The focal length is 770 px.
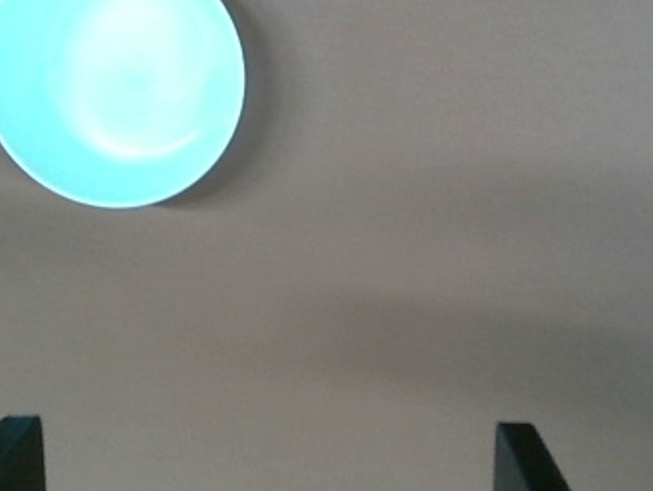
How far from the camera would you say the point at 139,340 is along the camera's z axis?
0.417m

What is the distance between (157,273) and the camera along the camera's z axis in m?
0.406

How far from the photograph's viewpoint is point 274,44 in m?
0.372

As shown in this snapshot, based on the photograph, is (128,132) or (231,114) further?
(128,132)

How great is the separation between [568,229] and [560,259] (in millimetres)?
16

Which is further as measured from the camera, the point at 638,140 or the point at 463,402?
the point at 463,402

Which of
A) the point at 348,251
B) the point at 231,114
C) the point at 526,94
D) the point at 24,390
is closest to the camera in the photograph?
the point at 231,114

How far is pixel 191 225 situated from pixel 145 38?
0.320 ft

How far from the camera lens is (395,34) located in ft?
1.211

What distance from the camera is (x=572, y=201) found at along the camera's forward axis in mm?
390

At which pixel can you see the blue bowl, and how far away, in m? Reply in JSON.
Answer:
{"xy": [114, 72], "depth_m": 0.371}

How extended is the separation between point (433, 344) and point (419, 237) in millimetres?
59

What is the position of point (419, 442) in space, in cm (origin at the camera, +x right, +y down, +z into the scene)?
(5.0, 10.5, 42.9)

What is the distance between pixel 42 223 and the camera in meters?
0.400

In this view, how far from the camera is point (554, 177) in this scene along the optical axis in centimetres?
38.7

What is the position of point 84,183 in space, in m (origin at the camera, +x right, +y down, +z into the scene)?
(-0.115, -0.030, 0.363)

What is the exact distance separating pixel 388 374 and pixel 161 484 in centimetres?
14.0

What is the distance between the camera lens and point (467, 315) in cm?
40.9
